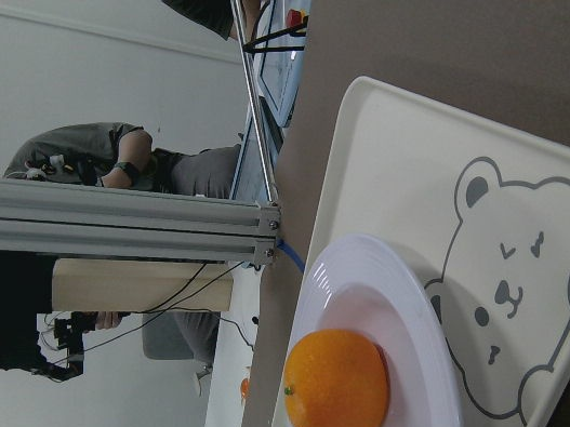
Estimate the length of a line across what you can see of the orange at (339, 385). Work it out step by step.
Actual size ≈ 6.5 cm
Endpoints: (285, 392), (388, 380)
Size in the image = √((388 - 285)² + (392 - 380)²) = 104 px
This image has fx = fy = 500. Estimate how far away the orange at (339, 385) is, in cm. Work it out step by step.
Distance = focal length × actual size / size in the image = 500 × 6.5 / 104 = 31.2 cm
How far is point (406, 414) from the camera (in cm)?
30.3
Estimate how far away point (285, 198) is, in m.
0.537
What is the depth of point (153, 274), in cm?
116.2
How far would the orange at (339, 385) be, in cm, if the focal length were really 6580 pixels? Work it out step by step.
Distance = focal length × actual size / size in the image = 6580 × 6.5 / 104 = 411.2 cm
